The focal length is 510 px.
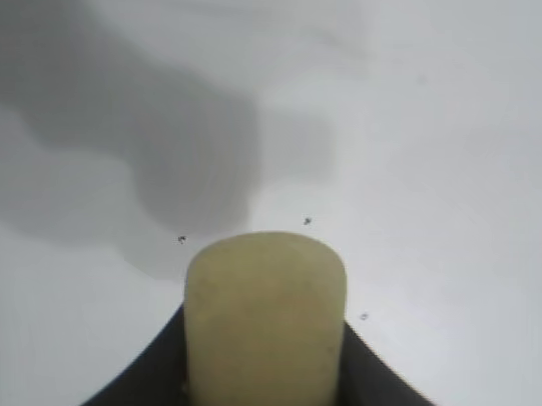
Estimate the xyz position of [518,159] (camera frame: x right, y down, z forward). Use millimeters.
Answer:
(92, -16, 196)

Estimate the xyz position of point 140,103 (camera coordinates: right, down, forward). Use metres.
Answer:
(-0.046, -0.035, 0.181)

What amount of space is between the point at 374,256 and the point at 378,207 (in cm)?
1.9

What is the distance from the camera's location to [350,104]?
0.19 metres

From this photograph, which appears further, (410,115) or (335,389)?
(410,115)

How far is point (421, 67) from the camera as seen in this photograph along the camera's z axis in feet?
0.61

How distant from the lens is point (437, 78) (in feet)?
0.62

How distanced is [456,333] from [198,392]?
15.0 cm

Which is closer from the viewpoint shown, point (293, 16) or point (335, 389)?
point (335, 389)

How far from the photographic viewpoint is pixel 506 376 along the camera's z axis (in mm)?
211

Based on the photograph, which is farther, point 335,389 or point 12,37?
point 12,37

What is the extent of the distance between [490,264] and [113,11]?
0.17 m

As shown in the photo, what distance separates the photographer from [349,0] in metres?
0.18

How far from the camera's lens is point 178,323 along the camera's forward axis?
0.333 feet

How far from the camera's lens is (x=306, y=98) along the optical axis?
0.18 meters

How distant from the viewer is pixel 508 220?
0.20 m

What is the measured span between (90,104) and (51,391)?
4.33 inches

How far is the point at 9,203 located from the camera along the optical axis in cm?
18.3

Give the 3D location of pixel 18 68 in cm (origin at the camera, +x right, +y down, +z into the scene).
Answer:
(-8.7, -4.6, 17.5)

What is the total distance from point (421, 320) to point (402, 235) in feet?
0.12
